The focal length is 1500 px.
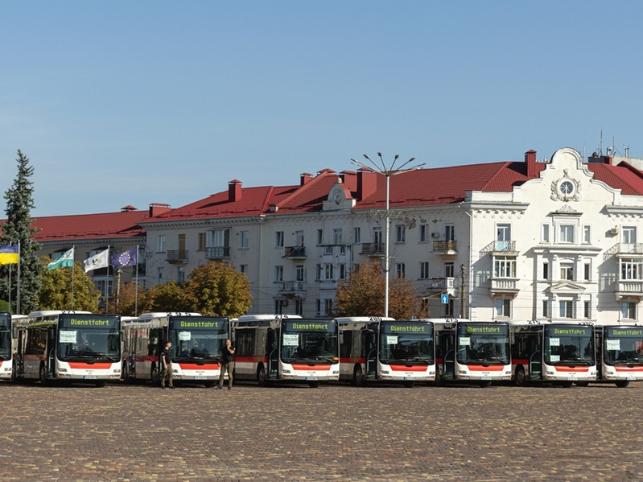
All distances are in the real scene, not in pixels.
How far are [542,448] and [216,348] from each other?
2851 cm

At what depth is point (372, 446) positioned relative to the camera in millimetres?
21412

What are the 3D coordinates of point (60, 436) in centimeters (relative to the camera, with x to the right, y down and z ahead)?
(-390, 292, 2239)

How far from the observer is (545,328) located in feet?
183

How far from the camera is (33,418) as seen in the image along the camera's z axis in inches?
1082

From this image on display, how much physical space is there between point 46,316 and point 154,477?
34.2 meters

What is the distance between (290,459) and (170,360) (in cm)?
2966

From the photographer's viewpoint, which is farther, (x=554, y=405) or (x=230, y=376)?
(x=230, y=376)

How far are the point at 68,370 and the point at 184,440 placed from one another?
84.6ft

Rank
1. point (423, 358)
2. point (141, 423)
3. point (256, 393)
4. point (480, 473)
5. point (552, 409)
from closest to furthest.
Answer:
point (480, 473)
point (141, 423)
point (552, 409)
point (256, 393)
point (423, 358)

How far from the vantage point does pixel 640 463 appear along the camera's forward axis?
1902cm

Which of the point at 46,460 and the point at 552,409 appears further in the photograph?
the point at 552,409

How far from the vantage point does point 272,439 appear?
2244 cm

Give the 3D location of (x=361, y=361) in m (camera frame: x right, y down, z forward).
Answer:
(1.43, 4.28, 53.29)

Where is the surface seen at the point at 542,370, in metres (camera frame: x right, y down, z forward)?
(8.17, 4.79, 55.70)

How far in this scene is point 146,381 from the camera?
177 feet

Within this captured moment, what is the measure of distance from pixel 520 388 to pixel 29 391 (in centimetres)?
1870

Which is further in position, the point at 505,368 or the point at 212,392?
the point at 505,368

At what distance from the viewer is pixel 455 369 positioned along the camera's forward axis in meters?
53.9

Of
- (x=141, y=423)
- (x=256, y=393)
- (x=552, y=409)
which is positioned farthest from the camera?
(x=256, y=393)

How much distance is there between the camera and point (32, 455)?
62.2 ft

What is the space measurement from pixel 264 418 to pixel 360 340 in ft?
82.9

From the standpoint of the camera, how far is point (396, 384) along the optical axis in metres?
56.1
